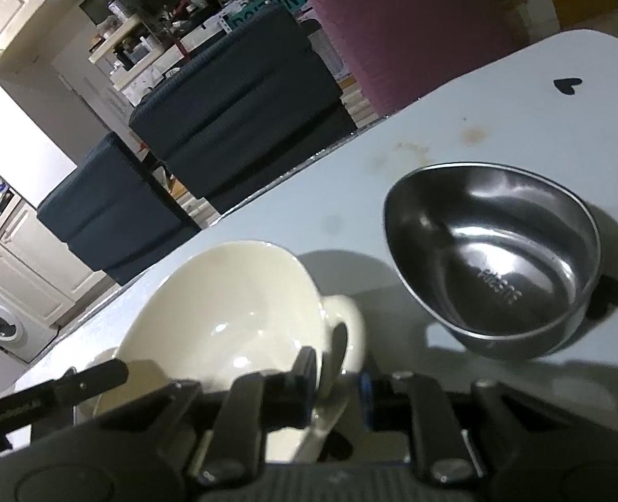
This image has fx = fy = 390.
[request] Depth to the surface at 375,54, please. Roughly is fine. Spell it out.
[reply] one hundred thirty-eight centimetres
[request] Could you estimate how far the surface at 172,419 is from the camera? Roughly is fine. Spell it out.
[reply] seven centimetres
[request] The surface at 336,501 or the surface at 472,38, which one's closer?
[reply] the surface at 336,501
